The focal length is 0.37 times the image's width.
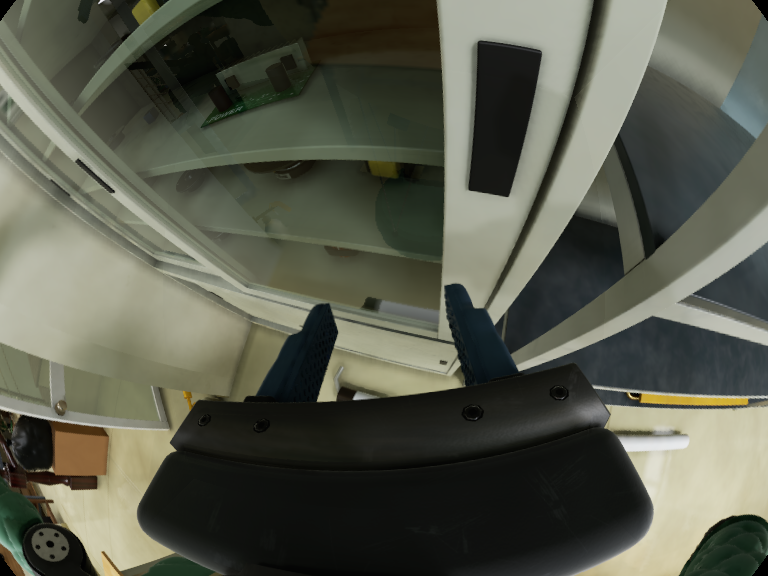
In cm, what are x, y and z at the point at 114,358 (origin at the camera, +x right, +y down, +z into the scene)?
(-90.7, 23.7, 61.7)

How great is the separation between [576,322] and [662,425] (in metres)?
1.519

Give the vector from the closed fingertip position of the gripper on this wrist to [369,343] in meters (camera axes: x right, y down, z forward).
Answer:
(-0.045, 0.149, 0.653)

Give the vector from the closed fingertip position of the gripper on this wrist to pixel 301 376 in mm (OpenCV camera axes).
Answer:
(-34, 22, -51)

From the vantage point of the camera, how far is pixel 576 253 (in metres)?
0.536

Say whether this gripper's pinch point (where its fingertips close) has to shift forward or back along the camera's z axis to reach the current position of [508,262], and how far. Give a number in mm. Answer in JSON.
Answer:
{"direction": "forward", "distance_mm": 49}

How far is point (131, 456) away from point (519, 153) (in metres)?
2.484

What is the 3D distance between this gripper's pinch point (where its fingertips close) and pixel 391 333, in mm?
395

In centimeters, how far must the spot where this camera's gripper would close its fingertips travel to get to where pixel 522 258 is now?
9.9

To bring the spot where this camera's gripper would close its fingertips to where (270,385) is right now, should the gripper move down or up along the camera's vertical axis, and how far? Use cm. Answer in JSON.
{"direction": "down", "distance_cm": 2.4}

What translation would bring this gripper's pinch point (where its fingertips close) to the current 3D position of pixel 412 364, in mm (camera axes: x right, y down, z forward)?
(109, 287, 919)

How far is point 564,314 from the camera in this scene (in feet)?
1.622

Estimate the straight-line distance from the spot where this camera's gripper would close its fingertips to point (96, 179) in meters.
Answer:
0.419

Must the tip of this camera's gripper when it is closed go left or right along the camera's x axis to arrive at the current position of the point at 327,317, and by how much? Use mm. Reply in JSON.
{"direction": "left", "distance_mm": 32}

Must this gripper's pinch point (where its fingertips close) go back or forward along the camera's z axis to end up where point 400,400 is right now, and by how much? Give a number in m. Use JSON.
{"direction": "back", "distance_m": 0.090}

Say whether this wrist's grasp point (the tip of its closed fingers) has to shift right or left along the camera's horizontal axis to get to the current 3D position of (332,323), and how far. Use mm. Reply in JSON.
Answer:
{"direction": "left", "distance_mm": 31}

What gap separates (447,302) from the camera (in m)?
0.134

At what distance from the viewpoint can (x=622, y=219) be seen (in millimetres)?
144

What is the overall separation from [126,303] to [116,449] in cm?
176.6

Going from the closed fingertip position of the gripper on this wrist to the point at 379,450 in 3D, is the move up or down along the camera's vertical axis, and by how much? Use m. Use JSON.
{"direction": "down", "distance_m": 0.021}
